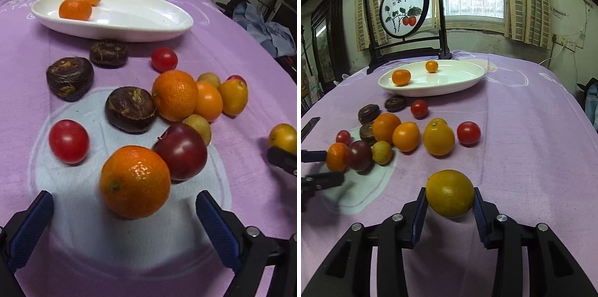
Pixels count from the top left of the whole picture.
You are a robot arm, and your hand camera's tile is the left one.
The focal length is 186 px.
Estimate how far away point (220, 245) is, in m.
0.07
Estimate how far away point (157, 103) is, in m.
0.15
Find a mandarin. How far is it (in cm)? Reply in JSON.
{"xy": [135, 182], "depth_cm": 9.3}
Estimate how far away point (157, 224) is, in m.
0.12
